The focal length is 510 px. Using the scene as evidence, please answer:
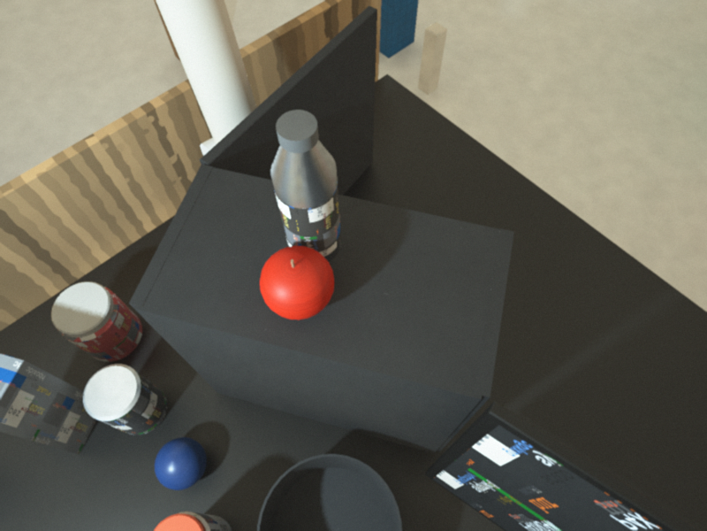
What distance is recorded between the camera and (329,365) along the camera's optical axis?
1.556ft

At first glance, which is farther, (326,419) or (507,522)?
(326,419)

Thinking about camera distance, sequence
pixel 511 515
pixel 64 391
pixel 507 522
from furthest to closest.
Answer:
pixel 64 391 → pixel 507 522 → pixel 511 515

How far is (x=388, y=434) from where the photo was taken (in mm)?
686

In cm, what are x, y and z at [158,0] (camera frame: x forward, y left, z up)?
(55.8, 21.4, 29.1)

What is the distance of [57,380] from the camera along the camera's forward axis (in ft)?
2.101

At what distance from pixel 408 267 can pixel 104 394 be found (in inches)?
17.29

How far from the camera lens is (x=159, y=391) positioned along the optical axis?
0.738 metres

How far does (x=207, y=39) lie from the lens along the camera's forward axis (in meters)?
0.586

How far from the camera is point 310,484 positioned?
700mm

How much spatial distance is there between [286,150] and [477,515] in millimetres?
564

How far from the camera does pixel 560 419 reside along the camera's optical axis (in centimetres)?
74.1

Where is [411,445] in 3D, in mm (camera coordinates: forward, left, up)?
(714, -81, -253)

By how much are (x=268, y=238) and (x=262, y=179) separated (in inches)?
3.01

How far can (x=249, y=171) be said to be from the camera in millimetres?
638

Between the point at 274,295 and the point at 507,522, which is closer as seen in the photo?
the point at 274,295

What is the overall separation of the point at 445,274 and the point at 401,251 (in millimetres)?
49
